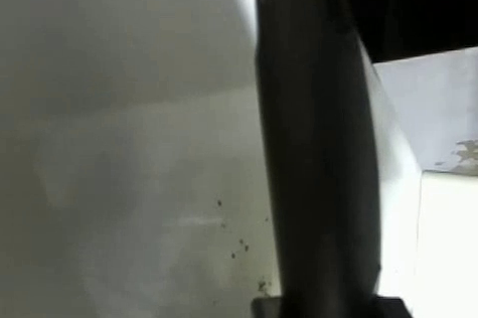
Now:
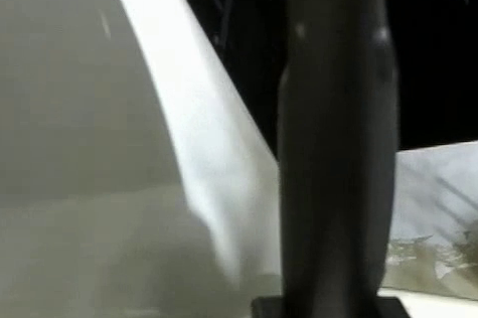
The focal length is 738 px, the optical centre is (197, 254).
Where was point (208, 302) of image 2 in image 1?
hidden
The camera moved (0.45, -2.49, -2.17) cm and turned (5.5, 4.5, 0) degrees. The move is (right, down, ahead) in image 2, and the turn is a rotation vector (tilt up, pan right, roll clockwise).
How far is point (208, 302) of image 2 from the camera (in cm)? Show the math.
Match in image 1: hidden, so can't triangulate
Estimated depth ≈ 27.4 cm
